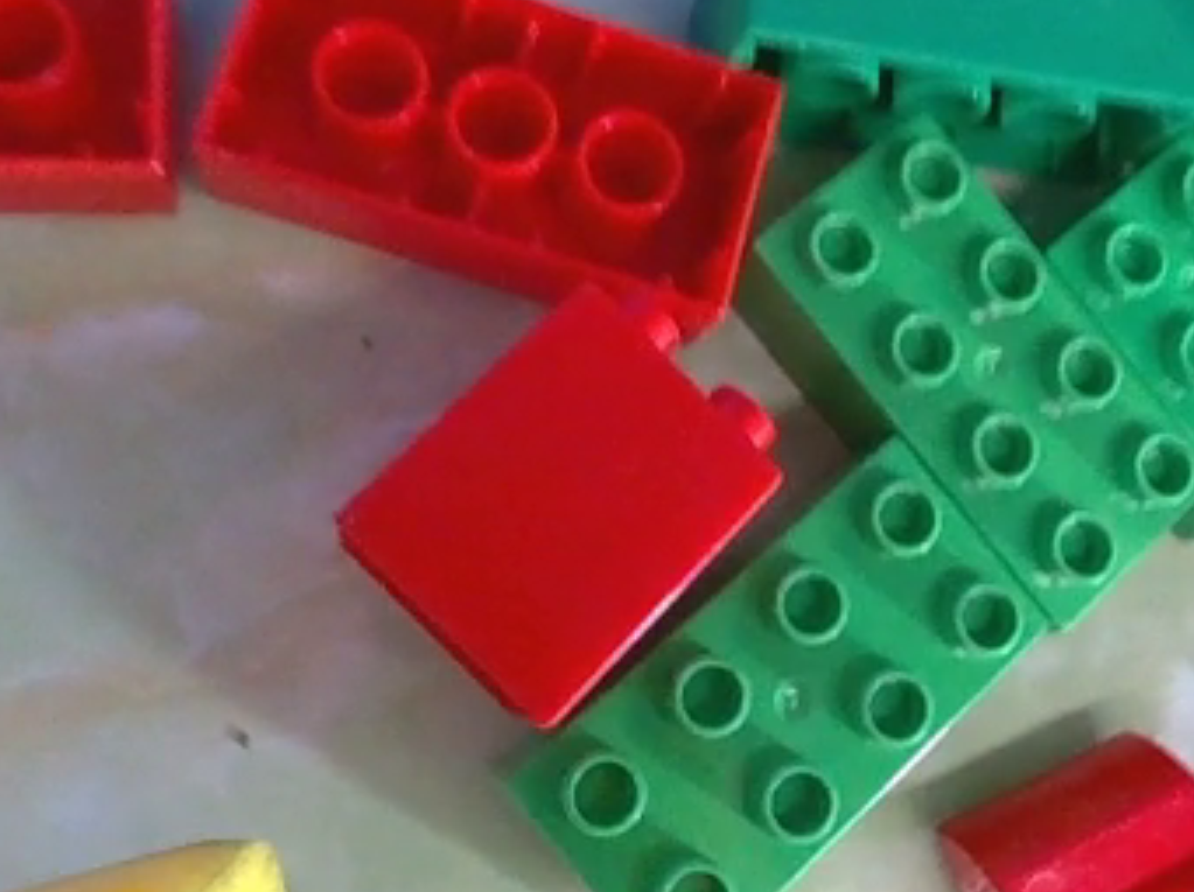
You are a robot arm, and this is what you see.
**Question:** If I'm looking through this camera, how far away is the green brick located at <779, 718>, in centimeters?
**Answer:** 16.2

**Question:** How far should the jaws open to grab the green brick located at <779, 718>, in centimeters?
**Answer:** 3.1

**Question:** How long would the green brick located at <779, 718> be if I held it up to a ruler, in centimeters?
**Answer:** 6.2

